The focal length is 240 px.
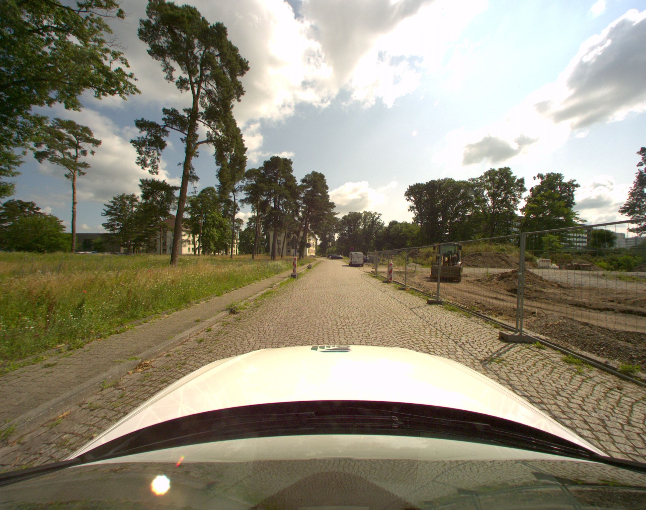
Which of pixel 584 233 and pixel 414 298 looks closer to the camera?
pixel 414 298

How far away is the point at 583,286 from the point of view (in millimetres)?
16136

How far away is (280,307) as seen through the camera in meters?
6.91

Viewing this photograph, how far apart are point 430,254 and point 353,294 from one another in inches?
1113

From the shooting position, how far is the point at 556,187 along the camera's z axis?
177ft

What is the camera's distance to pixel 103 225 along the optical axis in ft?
259

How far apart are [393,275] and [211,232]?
64258mm

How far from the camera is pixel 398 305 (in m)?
7.34

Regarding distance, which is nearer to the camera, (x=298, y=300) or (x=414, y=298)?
(x=298, y=300)

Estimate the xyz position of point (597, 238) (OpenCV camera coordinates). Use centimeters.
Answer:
(5994, -337, 5367)

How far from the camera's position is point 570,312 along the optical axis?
26.0 feet

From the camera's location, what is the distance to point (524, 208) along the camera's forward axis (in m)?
62.2

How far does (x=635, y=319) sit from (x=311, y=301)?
9.78 metres

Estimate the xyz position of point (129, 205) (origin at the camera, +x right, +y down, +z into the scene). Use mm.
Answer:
(-63772, -15308, 77965)

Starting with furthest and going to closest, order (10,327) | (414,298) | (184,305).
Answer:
(414,298) → (184,305) → (10,327)

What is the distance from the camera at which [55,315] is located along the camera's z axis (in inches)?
173

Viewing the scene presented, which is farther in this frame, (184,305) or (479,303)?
(479,303)

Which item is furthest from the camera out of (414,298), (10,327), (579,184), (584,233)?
(579,184)

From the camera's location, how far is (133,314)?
17.6 ft

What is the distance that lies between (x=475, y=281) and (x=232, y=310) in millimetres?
13953

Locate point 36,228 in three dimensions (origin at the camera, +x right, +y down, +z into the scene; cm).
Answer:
(-6909, -581, 5736)

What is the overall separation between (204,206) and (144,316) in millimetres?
60114

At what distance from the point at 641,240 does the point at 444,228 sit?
38.3m
